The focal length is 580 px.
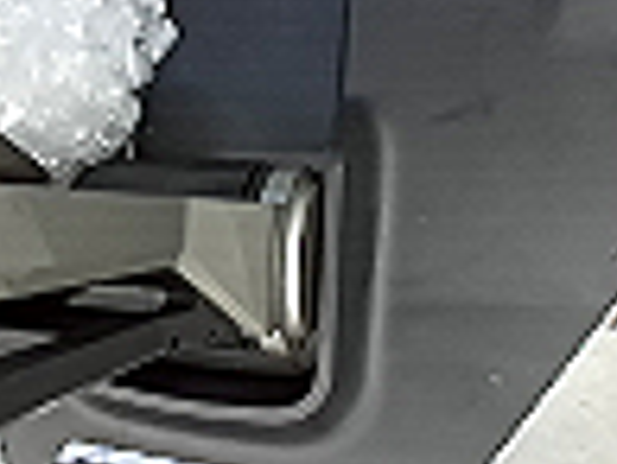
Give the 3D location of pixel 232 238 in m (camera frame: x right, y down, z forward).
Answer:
(-0.037, 0.003, 0.278)

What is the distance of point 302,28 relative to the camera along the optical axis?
412 millimetres

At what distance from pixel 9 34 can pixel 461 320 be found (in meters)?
0.333

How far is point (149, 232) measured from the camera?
22.3 cm

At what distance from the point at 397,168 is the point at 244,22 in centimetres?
16.0

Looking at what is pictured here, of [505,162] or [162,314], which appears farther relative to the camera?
[505,162]

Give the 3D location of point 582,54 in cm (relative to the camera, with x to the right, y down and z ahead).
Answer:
(20.5, -13.4, 44.0)

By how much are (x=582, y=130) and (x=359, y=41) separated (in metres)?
0.167

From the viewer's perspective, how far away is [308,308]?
0.336m

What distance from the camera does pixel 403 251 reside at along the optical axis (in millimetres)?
374

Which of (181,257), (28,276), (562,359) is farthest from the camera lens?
(562,359)

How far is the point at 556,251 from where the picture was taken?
375 mm

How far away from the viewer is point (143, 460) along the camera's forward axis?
44.9 centimetres

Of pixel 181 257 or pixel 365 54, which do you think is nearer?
pixel 181 257

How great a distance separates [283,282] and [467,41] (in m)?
0.248

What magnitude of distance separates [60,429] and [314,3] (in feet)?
1.311

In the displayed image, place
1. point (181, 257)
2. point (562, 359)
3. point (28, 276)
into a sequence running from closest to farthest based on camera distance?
point (28, 276) → point (181, 257) → point (562, 359)

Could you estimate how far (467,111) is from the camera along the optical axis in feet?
1.407

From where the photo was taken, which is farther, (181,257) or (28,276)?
(181,257)

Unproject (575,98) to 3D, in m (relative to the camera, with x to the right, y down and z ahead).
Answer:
(0.197, -0.099, 0.433)

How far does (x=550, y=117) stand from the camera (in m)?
0.420

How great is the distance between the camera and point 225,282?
0.276 meters

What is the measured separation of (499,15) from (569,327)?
0.235 meters
